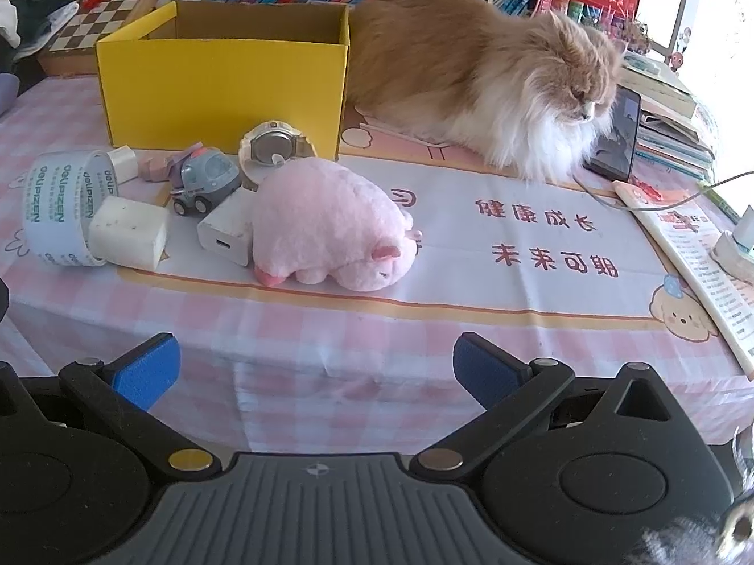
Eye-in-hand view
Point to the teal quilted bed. Teal quilted bed not found
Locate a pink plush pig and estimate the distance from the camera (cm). (329,227), 25.0 cm
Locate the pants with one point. No pants in view
